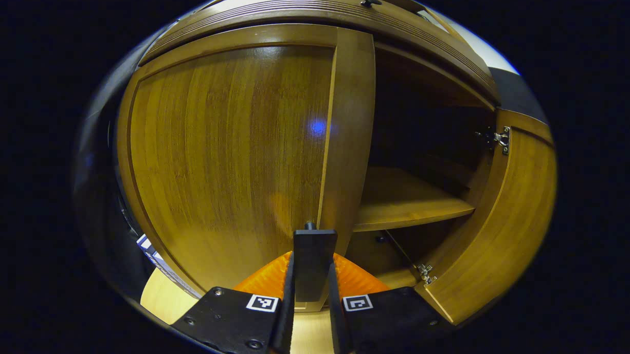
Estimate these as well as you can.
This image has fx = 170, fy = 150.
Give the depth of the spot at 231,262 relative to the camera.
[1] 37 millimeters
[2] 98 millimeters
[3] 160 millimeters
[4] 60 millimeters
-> [3]
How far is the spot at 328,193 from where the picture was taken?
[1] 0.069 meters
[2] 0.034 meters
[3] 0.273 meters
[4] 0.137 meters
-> [4]
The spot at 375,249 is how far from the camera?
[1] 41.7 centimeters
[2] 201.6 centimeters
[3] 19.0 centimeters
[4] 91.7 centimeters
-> [1]
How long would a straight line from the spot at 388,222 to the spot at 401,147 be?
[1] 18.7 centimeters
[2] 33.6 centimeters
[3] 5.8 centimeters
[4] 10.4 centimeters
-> [2]
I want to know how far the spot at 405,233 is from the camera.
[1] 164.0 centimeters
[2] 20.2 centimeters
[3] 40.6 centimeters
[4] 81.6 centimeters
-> [3]
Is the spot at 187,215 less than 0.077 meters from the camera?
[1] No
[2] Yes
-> [1]
